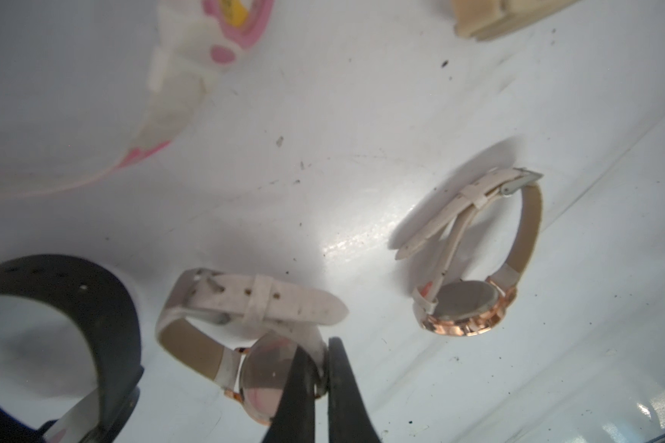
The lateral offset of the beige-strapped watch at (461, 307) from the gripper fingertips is 5.1 cm right.
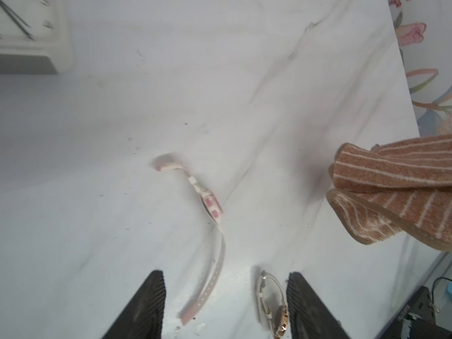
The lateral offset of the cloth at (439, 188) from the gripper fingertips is 17.4 cm right.
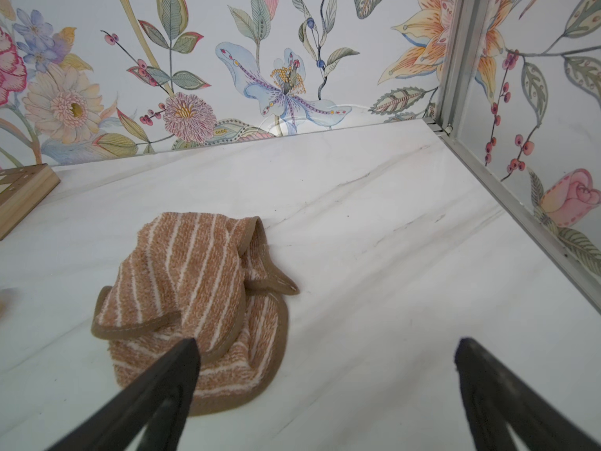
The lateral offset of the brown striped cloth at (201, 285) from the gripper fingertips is 8.8 cm left.
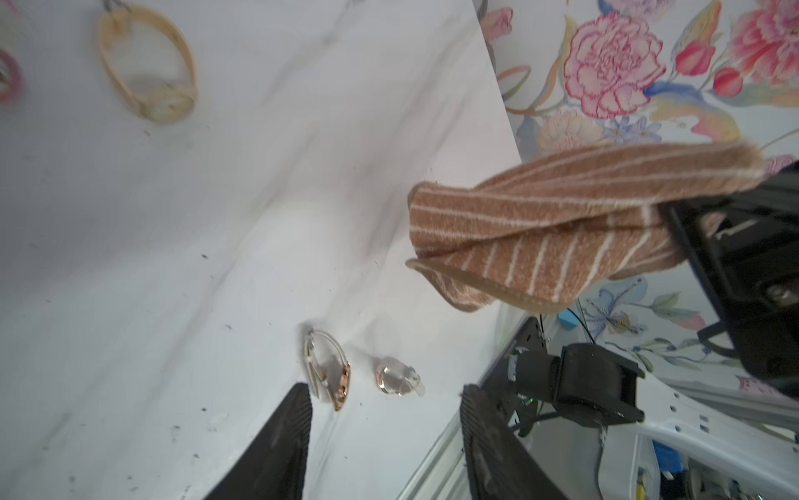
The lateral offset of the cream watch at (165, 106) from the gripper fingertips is 16.6 cm left.
